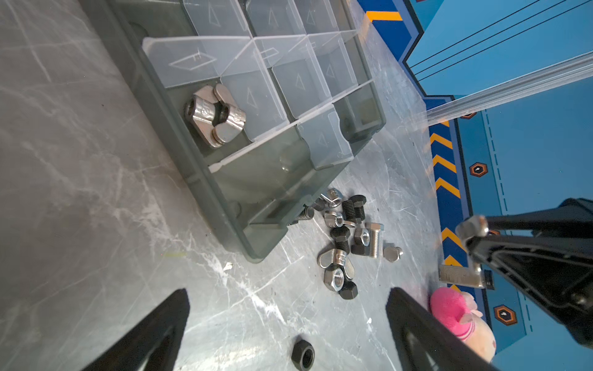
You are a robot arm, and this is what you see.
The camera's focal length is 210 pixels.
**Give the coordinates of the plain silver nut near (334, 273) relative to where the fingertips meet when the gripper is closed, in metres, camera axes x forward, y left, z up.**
(0.153, -0.055, -0.052)

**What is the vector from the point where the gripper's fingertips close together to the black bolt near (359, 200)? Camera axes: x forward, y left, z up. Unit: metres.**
(0.208, -0.103, 0.026)

